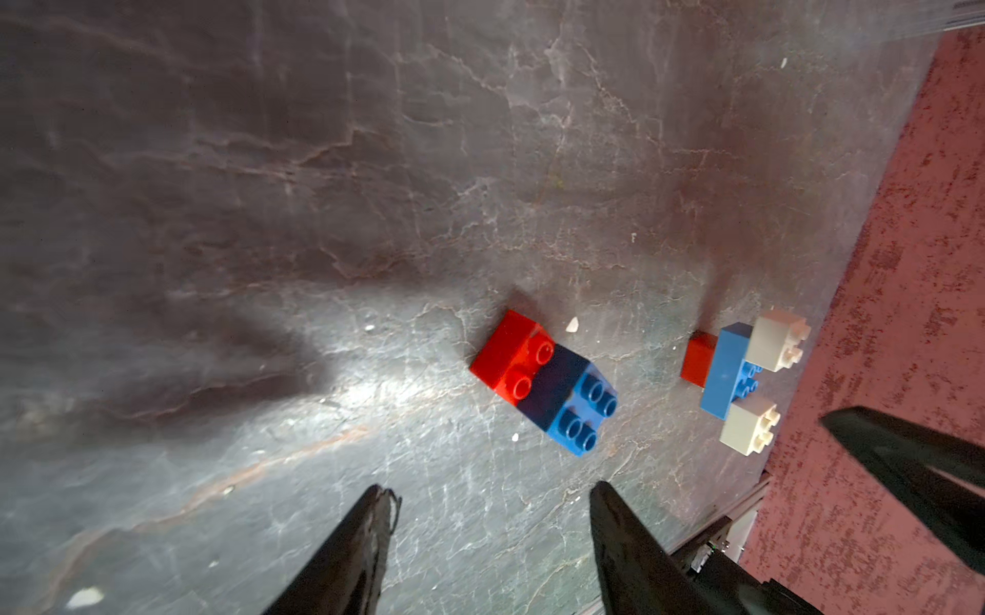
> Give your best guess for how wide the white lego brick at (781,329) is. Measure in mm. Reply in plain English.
That'd be about 33 mm.
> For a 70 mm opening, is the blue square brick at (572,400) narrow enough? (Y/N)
Y
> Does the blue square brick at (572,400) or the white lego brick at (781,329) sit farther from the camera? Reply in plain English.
The white lego brick is further away.
